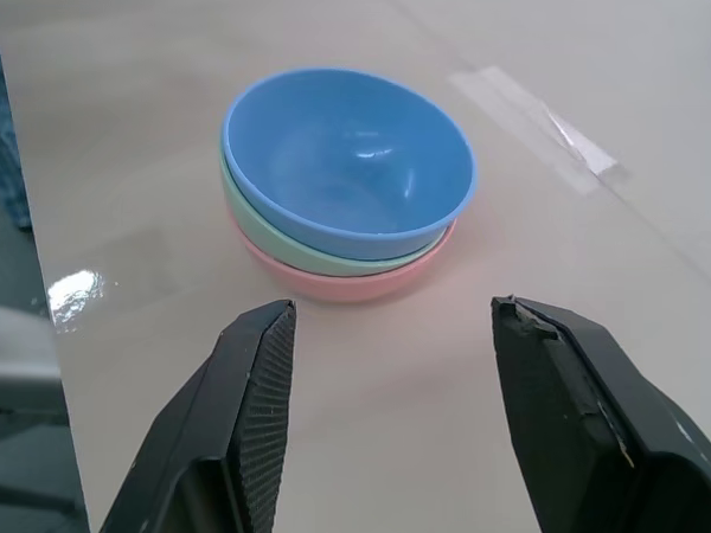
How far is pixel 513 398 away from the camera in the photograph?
0.089 meters

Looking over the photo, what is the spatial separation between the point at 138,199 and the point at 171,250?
0.173ft

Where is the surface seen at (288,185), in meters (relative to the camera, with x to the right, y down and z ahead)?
(-0.042, -0.050, 0.290)

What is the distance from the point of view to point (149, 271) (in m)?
0.288

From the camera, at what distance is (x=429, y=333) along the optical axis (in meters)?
0.282

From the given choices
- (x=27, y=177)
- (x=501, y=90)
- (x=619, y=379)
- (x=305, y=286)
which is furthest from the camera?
(x=501, y=90)

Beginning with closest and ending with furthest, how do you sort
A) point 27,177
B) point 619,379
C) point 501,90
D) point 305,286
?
point 619,379 < point 305,286 < point 27,177 < point 501,90

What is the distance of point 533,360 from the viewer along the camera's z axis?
0.079 meters

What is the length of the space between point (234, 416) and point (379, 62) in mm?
439

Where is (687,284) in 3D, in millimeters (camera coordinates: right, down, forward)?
(230, 13, 322)

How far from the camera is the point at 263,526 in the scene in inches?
2.78

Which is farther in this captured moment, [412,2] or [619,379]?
[412,2]

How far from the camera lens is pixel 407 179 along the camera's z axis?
0.300 metres

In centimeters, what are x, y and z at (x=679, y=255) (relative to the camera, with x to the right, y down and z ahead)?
(23.5, -0.8, 33.7)

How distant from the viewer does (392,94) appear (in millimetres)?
288

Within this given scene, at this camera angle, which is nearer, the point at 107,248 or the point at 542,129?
the point at 107,248

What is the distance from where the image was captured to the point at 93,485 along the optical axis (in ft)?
0.720

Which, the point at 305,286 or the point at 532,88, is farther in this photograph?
the point at 532,88

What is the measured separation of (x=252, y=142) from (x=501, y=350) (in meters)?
0.208

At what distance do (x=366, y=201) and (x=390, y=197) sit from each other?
1.6 centimetres

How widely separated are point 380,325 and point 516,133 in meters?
0.225

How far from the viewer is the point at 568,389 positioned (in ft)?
0.219

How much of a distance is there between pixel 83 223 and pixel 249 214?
0.150 meters
